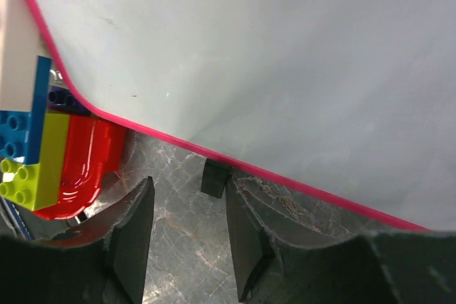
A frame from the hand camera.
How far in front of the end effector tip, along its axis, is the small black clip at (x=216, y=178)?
0.6 cm
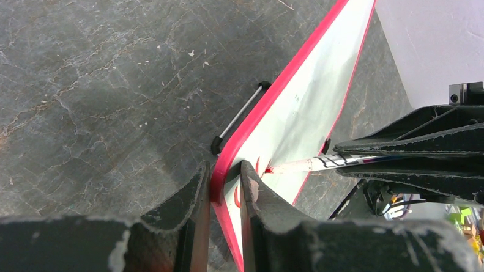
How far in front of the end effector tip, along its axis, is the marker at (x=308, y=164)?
2.5 cm
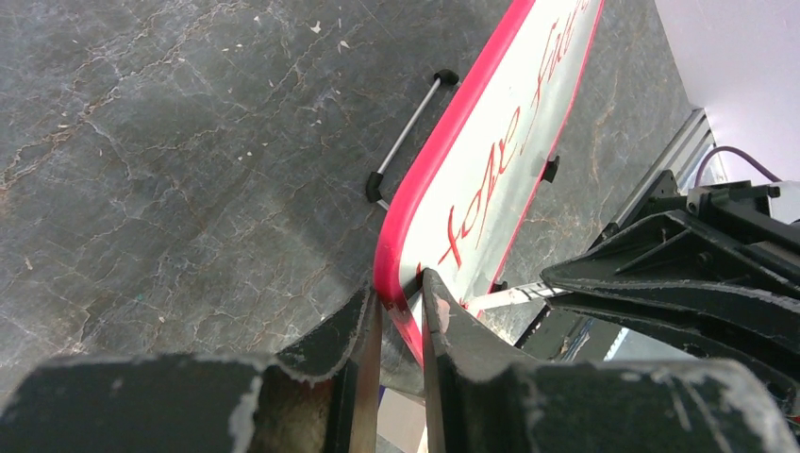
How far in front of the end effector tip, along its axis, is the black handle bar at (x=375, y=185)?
16.2 cm
